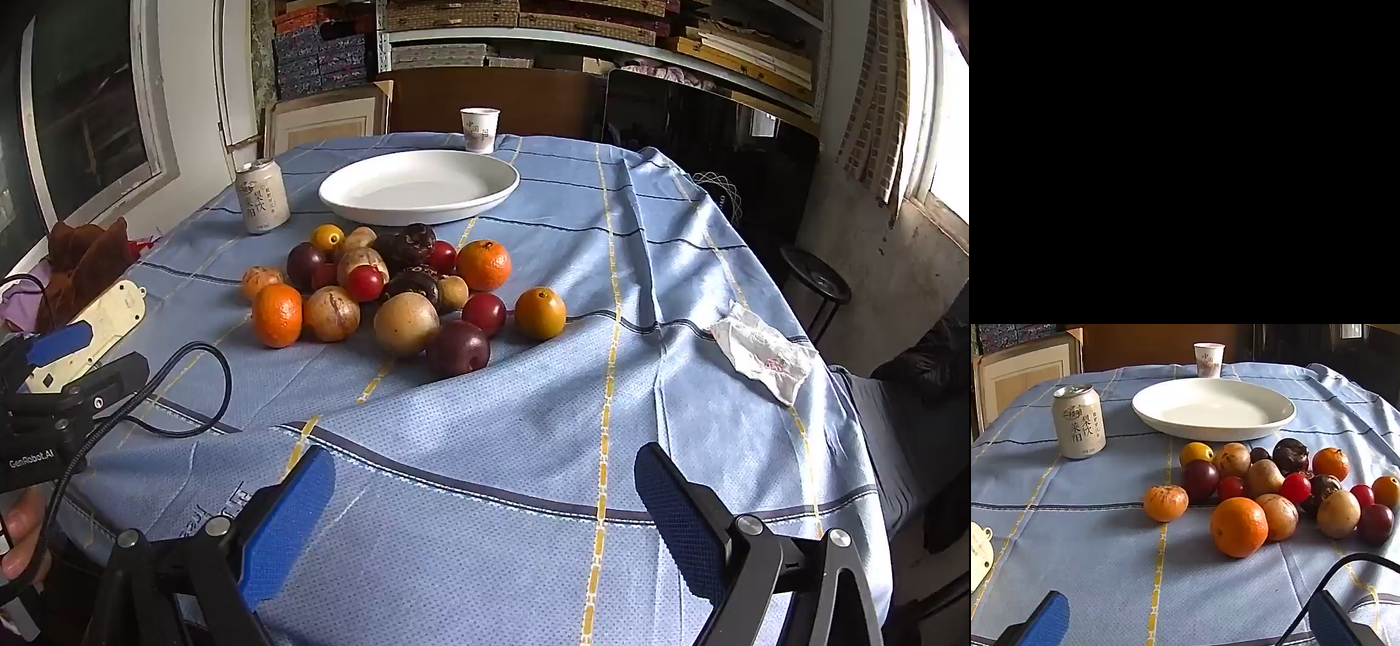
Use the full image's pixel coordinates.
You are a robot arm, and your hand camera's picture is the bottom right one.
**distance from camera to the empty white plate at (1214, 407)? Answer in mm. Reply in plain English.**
The empty white plate at (1214, 407) has a depth from the camera of 492 mm.

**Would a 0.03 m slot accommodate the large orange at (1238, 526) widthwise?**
No

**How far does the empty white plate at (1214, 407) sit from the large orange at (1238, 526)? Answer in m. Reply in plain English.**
In the real scene, the large orange at (1238, 526) and the empty white plate at (1214, 407) are separated by 0.335 m, point to point.

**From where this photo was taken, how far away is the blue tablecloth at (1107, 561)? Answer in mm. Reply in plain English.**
Relative to the camera, the blue tablecloth at (1107, 561) sits at a depth of 236 mm.

